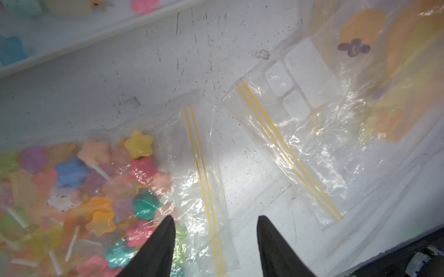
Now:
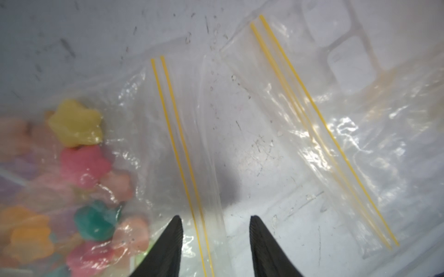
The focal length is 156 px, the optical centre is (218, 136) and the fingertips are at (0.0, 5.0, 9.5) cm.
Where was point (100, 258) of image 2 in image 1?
[147, 230]
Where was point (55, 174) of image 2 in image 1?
[126, 175]
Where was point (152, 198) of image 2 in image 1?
[181, 191]
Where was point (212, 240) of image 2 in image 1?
[219, 222]
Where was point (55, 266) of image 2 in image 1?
[116, 238]
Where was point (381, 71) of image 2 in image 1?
[313, 108]
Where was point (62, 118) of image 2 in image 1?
[132, 141]
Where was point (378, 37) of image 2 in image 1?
[308, 90]
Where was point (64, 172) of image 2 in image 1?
[131, 174]
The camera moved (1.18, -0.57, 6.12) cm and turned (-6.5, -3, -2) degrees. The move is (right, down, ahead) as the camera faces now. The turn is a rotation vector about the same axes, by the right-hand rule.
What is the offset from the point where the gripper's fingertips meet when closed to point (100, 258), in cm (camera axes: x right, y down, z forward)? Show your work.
Same point in image 1: (147, 230)
Lens distortion: small
Without the rotation = (147, 230) rotated by (6.5, 3, 2) degrees = (158, 203)
Parallax in x = 158 - 100 = 58 px
Pixels from centre = 158 - 218 = -60 px
Depth = (focal length * move right - pixels from centre * move ahead) / parallax = (156 * 1.18 - (-60) * 6.12) / 58 = (184.08 - (-367.2)) / 58 = 551.28 / 58 = 9.5 cm
Right of the camera: about -7.2 cm
Down from the camera: about 7.0 cm
Offset = (right, down, depth) - fingertips = (-7.2, 7.0, 9.5) - (0.0, 5.0, 9.5) = (-7.2, 2.0, 0.0) cm
Is that point where the fingertips would close? no
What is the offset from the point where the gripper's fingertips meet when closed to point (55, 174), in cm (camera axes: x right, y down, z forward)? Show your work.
Same point in image 1: (126, 175)
Lens distortion: small
Without the rotation = (126, 175) rotated by (6.5, 3, 2) degrees = (137, 153)
Parallax in x = 137 - 55 = 82 px
Pixels from centre = 137 - 218 = -81 px
Depth = (focal length * move right - pixels from centre * move ahead) / parallax = (156 * 1.18 - (-81) * 6.12) / 82 = (184.08 - (-495.72)) / 82 = 679.8 / 82 = 8.3 cm
Right of the camera = (x - centre x) * depth / focal length = (55 - 218) * 8.3 / 156 = -8.7 cm
Down from the camera = (y - centre y) * depth / focal length = (174 - 136) * 8.3 / 156 = 2.0 cm
Offset = (right, down, depth) - fingertips = (-8.7, 2.0, 8.3) - (0.0, 5.0, 9.5) = (-8.7, -3.0, -1.2) cm
Is that point where the fingertips would close? no
